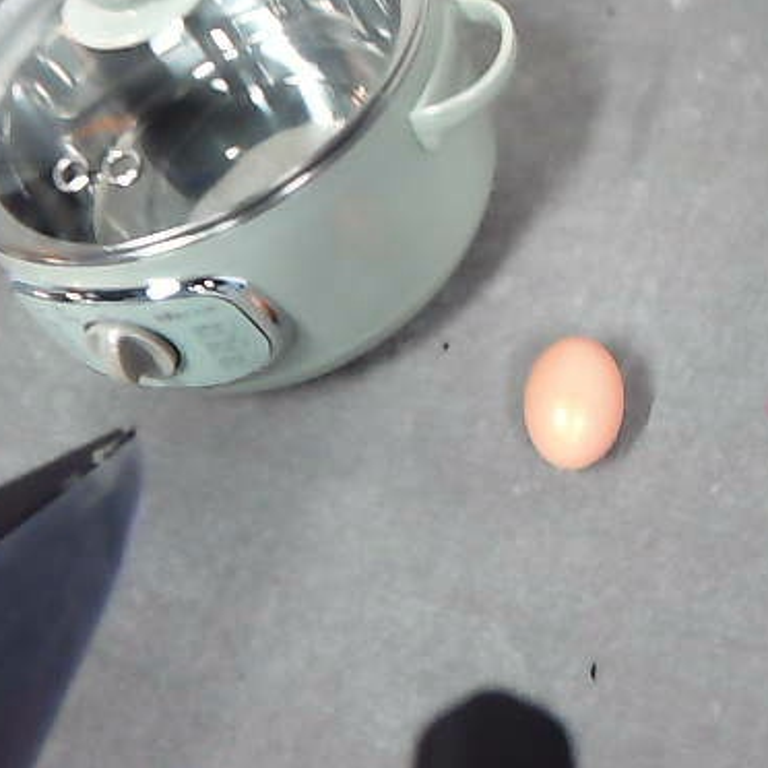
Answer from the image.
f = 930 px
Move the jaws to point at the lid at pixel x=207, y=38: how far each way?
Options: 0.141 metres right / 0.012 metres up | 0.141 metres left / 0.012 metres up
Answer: 0.141 metres left / 0.012 metres up
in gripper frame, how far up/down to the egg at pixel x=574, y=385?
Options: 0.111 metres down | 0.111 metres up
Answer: 0.111 metres down
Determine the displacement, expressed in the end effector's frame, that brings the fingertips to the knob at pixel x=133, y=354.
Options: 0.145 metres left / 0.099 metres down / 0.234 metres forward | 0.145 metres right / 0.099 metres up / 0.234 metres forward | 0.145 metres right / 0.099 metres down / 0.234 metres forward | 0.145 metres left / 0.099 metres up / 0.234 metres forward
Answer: 0.145 metres left / 0.099 metres down / 0.234 metres forward
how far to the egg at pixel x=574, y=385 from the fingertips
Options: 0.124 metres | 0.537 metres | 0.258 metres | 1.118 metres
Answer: 0.258 metres
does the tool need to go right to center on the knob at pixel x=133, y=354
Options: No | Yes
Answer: No
